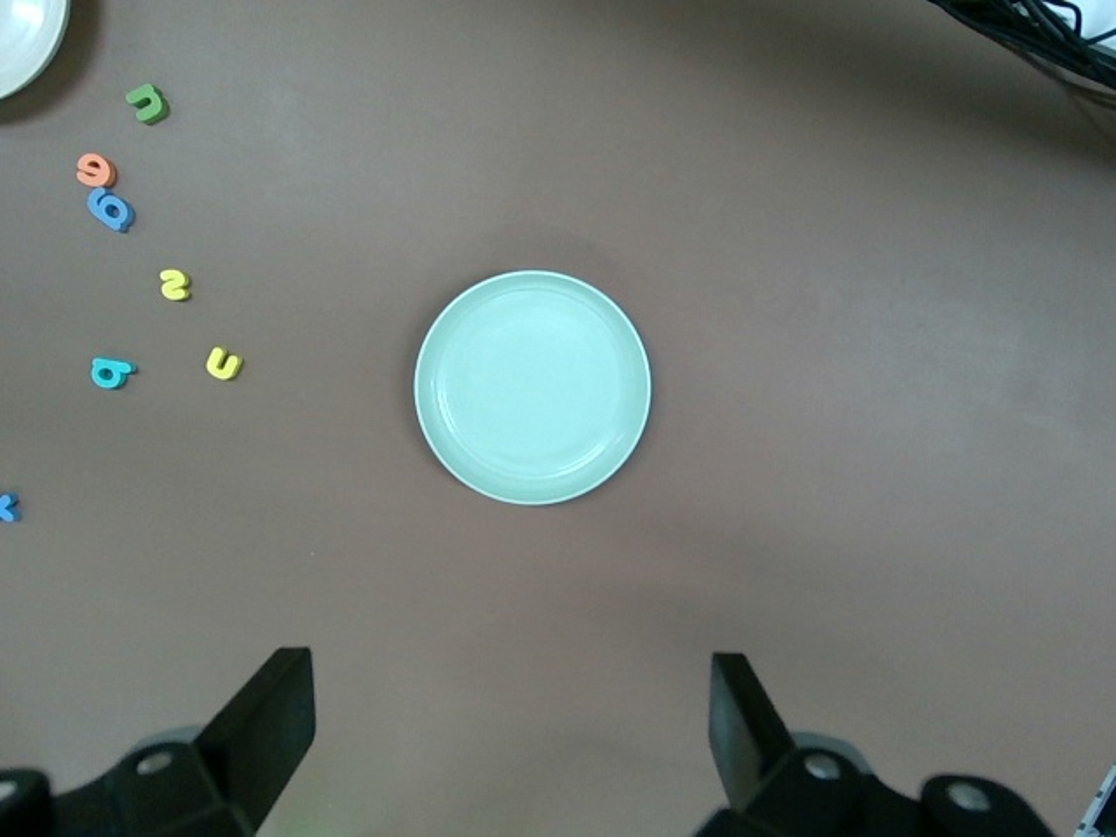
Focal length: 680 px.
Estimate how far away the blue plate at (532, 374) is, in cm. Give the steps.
True size: about 19.9 cm
Opposite edges: (415, 387), (649, 387)
Apparent size = 649 - 415 = 234 px
Depth = focal length * true size / apparent size = 680 * 19.9 / 234 = 57.8 cm
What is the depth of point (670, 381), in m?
0.597
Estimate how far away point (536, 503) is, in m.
0.590
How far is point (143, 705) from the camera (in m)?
0.630
